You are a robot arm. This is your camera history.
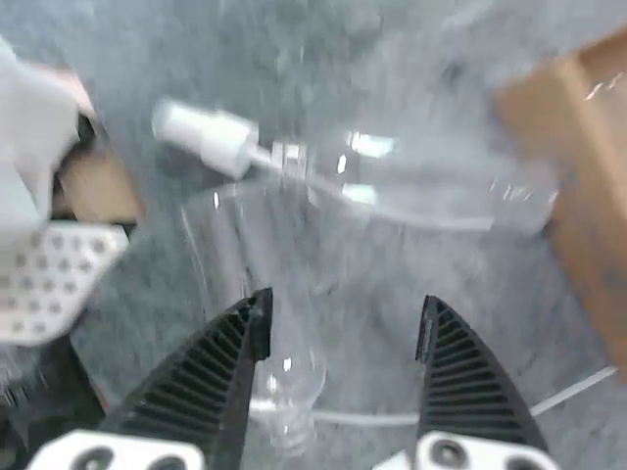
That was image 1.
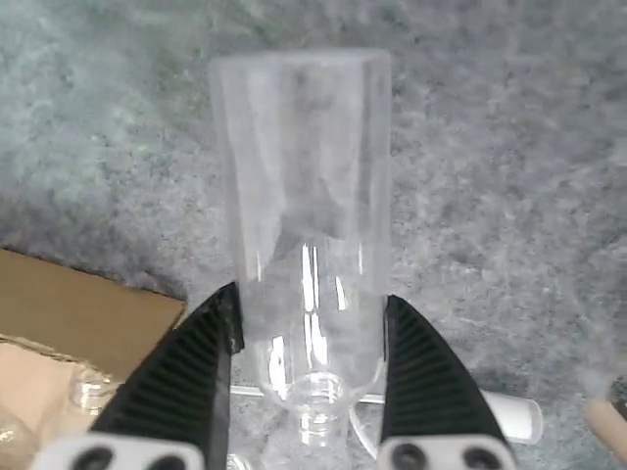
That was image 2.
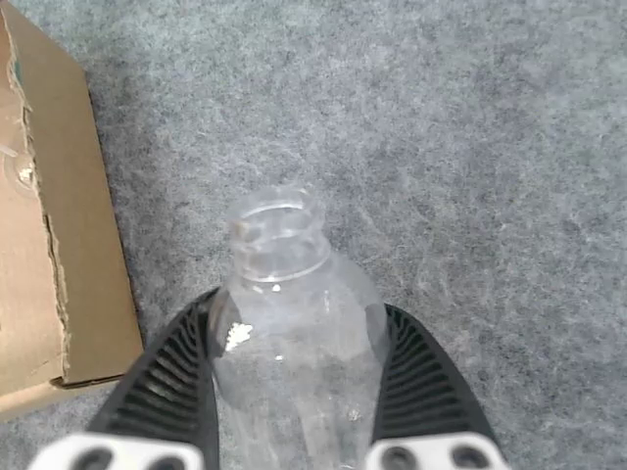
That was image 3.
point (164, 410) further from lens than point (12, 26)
No.
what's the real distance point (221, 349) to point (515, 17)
About 19.8 cm.
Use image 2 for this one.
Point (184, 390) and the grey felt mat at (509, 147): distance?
About 12.7 cm.
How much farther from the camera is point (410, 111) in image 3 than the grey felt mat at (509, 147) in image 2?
5.2 cm.
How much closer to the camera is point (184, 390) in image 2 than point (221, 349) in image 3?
2.1 cm.
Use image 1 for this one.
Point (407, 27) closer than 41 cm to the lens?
Yes.
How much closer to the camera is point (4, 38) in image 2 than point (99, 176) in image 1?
4.5 cm.
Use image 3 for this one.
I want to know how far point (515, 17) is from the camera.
About 20.6 cm.
